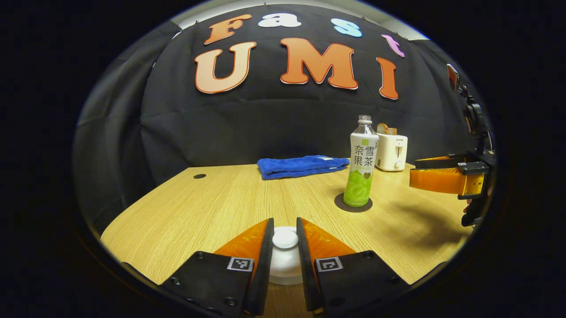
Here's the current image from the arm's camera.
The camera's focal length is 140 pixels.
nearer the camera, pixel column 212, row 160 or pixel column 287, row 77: Pixel column 287, row 77.
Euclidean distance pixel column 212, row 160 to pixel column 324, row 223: 60.2 centimetres.
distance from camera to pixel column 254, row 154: 64.9 centimetres.
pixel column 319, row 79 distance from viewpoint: 52.6 centimetres.
